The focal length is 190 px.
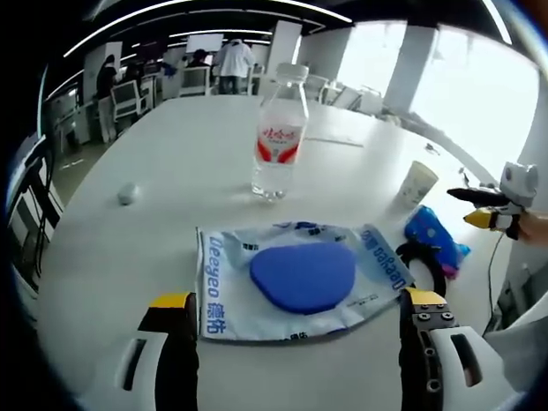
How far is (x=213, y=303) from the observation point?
0.135m

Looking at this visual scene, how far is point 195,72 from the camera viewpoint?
5.997 ft

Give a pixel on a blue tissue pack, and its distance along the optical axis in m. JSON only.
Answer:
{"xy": [431, 235], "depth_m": 0.223}

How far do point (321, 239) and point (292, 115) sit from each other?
0.459 ft

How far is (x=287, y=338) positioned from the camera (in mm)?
118

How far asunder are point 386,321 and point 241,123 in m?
0.534

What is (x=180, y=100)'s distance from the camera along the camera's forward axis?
726 mm

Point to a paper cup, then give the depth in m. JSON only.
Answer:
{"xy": [416, 183], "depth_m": 0.268}

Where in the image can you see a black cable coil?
[431,265]

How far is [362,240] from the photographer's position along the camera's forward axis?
0.676ft

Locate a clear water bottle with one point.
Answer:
[277,138]

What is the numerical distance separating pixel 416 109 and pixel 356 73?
1.791 metres

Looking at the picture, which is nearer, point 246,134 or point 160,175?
point 160,175

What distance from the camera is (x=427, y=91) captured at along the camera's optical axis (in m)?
1.582

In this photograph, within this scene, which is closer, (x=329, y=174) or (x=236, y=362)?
(x=236, y=362)

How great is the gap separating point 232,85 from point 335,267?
9.102 ft

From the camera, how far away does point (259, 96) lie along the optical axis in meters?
0.845

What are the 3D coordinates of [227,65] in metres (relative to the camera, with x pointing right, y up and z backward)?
(-0.678, 1.873, -1.945)

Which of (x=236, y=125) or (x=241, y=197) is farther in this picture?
(x=236, y=125)

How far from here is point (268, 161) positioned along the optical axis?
20.8 centimetres

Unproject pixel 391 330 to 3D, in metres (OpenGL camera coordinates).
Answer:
(0.118, -0.129, -0.132)
